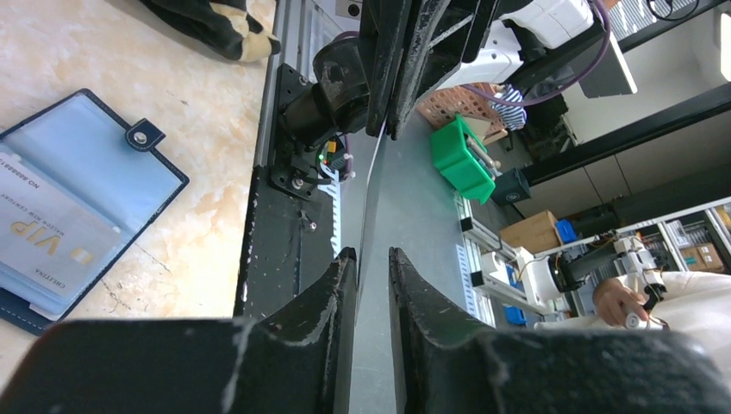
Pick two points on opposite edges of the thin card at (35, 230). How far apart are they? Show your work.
Physical span ≈ 5.2 cm
Edge pixels: (10, 266), (62, 193)
Span in pixels = √((62 - 10)² + (266 - 193)²) = 90 px
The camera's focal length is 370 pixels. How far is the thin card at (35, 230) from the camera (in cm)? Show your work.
Distance from the camera = focal length × physical span / span in pixels = 370 × 5.2 / 90 = 21.4 cm
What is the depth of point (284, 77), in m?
0.494
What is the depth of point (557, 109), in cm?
480.8
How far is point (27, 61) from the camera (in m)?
0.269
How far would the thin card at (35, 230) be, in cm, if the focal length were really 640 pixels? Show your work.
Distance from the camera = focal length × physical span / span in pixels = 640 × 5.2 / 90 = 37.0 cm
